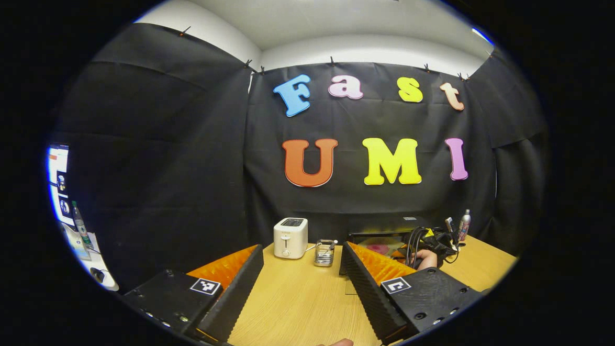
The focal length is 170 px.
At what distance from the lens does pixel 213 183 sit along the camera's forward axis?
2.398 ft

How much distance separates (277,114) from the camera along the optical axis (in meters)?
0.990

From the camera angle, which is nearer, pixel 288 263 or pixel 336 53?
pixel 288 263

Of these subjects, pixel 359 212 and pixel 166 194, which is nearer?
pixel 166 194

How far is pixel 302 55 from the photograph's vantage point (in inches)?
43.79

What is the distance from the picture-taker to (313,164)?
3.035 feet

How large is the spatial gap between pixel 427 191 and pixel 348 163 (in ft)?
1.612

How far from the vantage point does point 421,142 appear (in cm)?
79.7

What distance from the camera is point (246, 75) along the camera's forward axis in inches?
36.36

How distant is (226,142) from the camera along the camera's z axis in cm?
81.3

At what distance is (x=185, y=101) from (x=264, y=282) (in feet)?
3.000

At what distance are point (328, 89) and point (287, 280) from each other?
45.21 inches

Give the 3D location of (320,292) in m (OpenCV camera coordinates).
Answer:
(0.040, 0.385, 0.358)

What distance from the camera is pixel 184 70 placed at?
20.43 inches

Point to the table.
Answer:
(295, 307)

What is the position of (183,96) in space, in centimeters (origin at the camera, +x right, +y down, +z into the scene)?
(-59.6, -42.6, 55.8)

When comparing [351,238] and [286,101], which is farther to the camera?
[286,101]

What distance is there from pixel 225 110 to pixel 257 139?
0.915 ft
